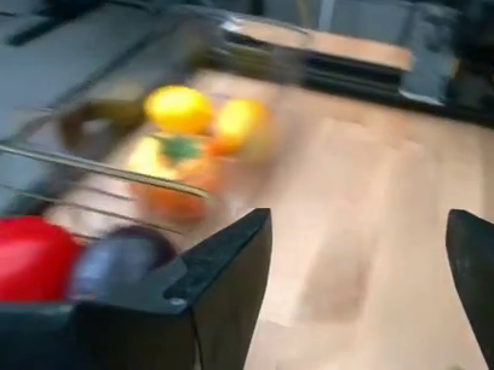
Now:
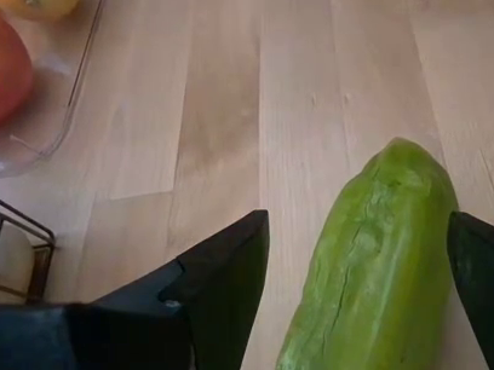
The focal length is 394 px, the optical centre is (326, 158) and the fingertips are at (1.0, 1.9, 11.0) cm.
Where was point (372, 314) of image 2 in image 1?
out of view
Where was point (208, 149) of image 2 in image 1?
[320, 308]
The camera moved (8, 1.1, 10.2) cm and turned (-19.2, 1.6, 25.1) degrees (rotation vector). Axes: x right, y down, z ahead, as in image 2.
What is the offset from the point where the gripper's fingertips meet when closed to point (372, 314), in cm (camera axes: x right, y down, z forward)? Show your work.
Same point in image 1: out of view, so can't triangulate
Depth ~ 11.9 cm
Right of the camera = (x - centre x) * depth / focal length = (372 - 326) * 11.9 / 394 = 1.4 cm
Down from the camera = (y - centre y) * depth / focal length = (314 - 158) * 11.9 / 394 = 4.7 cm
Offset = (right, down, depth) - fingertips = (1.4, 4.7, 11.9) - (1.0, 1.9, 11.0) = (0.4, 2.8, 0.9) cm
Between the fingers? no
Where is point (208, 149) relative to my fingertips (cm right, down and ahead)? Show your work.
Same point in image 1: (320, 308)
Lens distortion: small
With the camera's turn undone = (320, 308) rotated by (19.2, -1.6, -25.1) degrees = (343, 165)
Disparity in x = 343 - 208 = 135 px
Pixels from centre = 343 - 326 = 17 px
Depth = (focal length * move right - pixels from centre * move ahead) / disparity = (394 * 8 - 17 * 10.2) / 135 = (3152 - 173.4) / 135 = 2978.6 / 135 = 22.1 cm
Right of the camera = (x - centre x) * depth / focal length = (208 - 326) * 22.1 / 394 = -6.6 cm
Down from the camera = (y - centre y) * depth / focal length = (149 - 158) * 22.1 / 394 = -0.5 cm
Offset = (right, down, depth) - fingertips = (-6.6, -0.5, 22.1) - (1.0, 1.9, 11.0) = (-7.6, -2.4, 11.1) cm
Between the fingers? no
